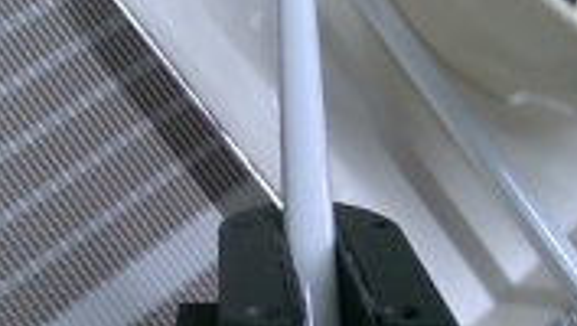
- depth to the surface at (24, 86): 16cm.
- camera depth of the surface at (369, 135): 18cm.
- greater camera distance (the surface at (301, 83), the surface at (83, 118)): The surface at (83, 118).
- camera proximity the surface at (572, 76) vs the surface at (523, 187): The surface at (572, 76).
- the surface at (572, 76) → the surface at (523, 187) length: 5cm.
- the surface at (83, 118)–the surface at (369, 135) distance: 7cm.
